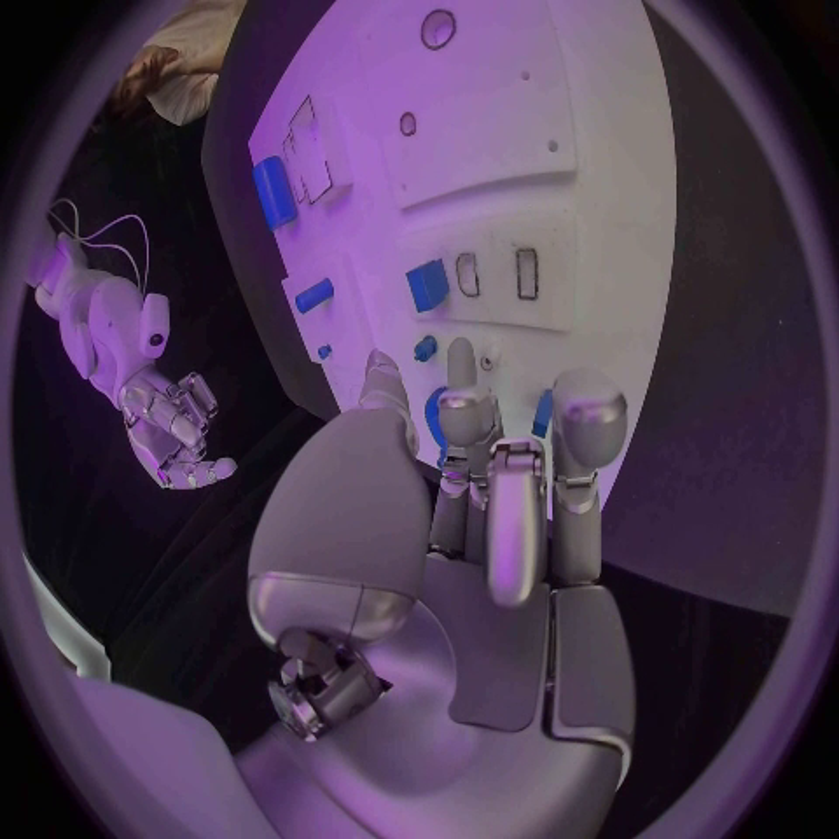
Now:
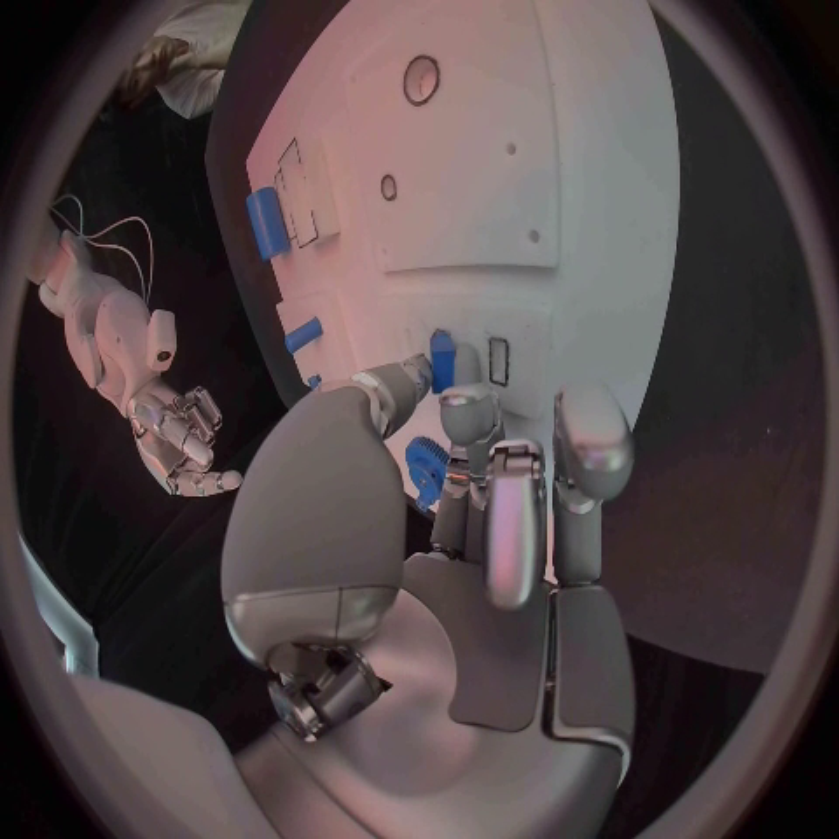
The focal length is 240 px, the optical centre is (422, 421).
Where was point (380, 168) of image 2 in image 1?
[398, 109]
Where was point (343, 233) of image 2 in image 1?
[356, 184]
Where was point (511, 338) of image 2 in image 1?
[538, 246]
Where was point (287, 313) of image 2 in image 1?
[293, 286]
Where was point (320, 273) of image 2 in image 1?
[331, 232]
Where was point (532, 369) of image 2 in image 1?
[561, 276]
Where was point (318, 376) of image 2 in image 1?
[329, 346]
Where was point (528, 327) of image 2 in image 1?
[554, 233]
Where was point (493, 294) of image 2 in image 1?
[517, 208]
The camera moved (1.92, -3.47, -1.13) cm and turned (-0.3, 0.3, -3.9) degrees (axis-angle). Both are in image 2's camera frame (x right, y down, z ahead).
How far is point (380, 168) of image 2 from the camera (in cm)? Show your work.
In image 1: (398, 109)
Lens distortion: too large to triangulate
Depth ~ 10.4 cm
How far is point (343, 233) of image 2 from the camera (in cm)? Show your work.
In image 1: (356, 184)
Lens distortion: too large to triangulate
Depth ~ 15.4 cm
